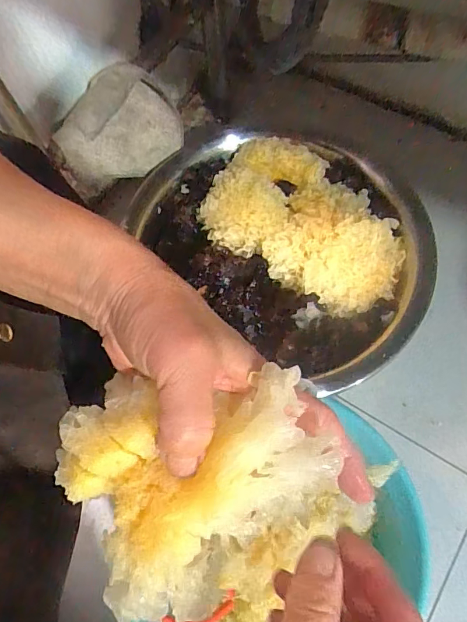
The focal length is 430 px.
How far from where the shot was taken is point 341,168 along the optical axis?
24.93 inches

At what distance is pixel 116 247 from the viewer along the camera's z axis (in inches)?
8.70

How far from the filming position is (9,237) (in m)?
0.223

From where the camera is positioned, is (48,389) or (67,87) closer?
(48,389)

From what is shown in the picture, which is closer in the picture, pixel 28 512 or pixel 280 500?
pixel 280 500

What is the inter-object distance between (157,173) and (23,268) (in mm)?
483

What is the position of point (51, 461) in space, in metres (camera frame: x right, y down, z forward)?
(-0.144, 0.119, 0.336)

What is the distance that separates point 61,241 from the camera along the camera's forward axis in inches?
8.80

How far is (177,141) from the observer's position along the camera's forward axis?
2.177 feet

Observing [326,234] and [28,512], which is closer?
[28,512]

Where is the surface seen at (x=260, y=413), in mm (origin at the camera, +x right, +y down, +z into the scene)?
(12, 46, 191)

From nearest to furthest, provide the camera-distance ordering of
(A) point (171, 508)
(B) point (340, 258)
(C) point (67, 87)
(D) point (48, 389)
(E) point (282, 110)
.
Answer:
(A) point (171, 508) → (D) point (48, 389) → (B) point (340, 258) → (C) point (67, 87) → (E) point (282, 110)

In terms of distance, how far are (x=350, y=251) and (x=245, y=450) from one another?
0.442 meters

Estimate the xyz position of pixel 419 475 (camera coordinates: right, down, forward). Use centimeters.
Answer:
(26.7, 23.6, 60.7)

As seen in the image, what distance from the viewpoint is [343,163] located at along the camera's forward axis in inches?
25.02

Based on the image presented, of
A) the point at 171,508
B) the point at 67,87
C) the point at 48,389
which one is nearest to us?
the point at 171,508

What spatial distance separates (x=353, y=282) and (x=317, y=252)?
66mm

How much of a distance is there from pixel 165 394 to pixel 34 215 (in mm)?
122

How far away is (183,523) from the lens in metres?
0.179

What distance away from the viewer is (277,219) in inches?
24.53

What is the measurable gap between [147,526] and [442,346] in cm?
58.8

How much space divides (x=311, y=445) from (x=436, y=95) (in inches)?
29.92

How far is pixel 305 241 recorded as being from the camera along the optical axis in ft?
1.987
